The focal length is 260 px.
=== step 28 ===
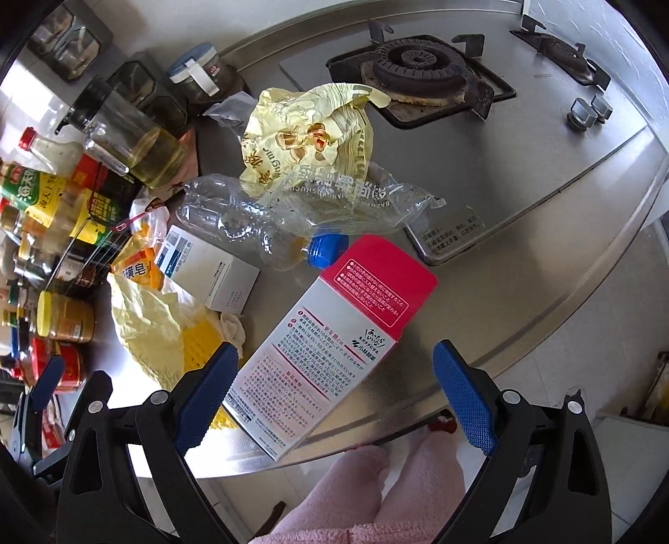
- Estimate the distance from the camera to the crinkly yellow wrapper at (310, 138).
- The crinkly yellow wrapper at (310, 138) sits about 17.6 centimetres away.
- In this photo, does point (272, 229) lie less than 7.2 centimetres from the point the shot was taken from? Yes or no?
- no
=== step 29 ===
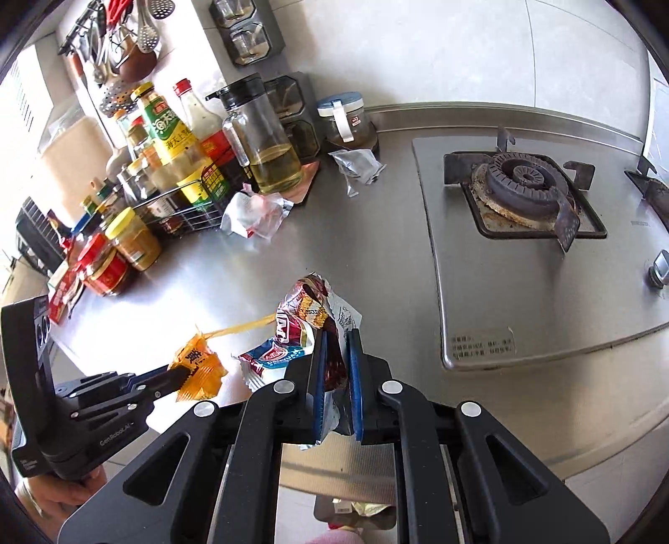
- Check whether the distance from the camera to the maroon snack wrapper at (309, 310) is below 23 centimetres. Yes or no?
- yes
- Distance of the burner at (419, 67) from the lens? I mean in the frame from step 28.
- 21.7 centimetres, roughly.
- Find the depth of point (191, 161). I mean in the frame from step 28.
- 28.6 centimetres.
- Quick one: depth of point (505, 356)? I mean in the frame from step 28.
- Around 16.0 centimetres.
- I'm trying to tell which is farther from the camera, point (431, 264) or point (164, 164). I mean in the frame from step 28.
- I think point (164, 164).
